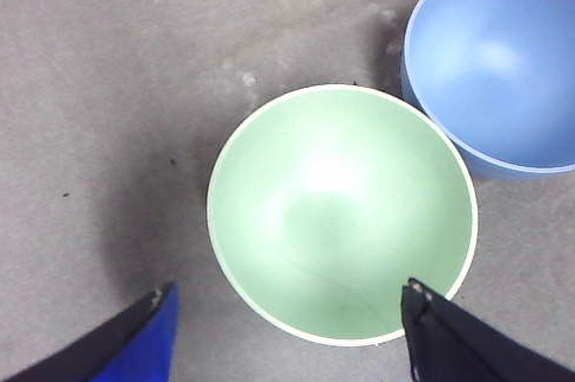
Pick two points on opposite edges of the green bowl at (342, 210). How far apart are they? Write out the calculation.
Physical size ≈ 15.0 cm
Edge pixels: (237, 295), (443, 134)
Apparent size = √((443 − 237)² + (295 − 134)²) = 261 px
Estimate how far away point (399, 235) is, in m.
0.34
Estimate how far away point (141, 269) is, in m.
0.36
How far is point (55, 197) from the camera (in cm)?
37.3
